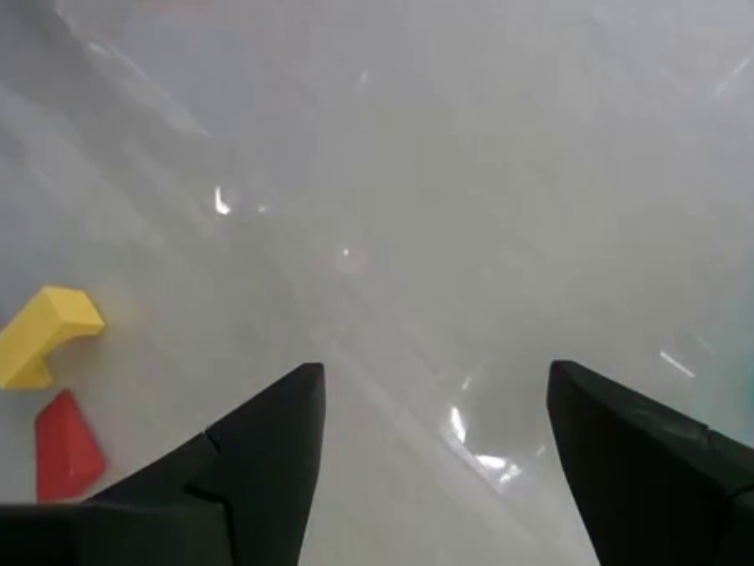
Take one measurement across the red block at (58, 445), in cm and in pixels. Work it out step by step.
Actual span ≈ 3.9 cm
Edges: (36, 445), (98, 445)
Span in pixels = 98 - 36 = 62 px
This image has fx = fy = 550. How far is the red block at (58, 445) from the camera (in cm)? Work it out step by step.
Depth = focal length * actual span / span in pixels = 550 * 3.9 / 62 = 34.6 cm
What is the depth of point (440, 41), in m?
0.306
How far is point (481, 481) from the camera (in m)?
0.267
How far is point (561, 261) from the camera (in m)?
0.270
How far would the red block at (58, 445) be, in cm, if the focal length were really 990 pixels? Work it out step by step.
Depth = focal length * actual span / span in pixels = 990 * 3.9 / 62 = 62.3 cm
